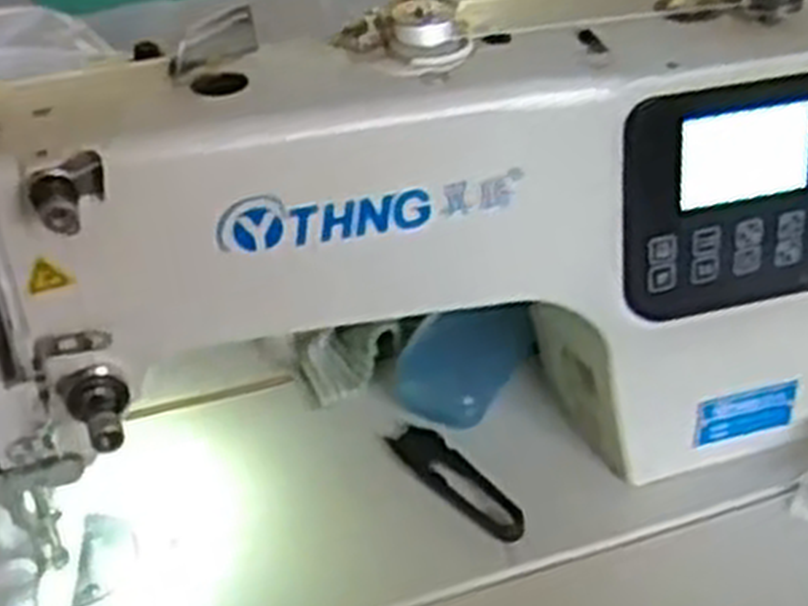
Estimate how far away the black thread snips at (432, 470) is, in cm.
64.0
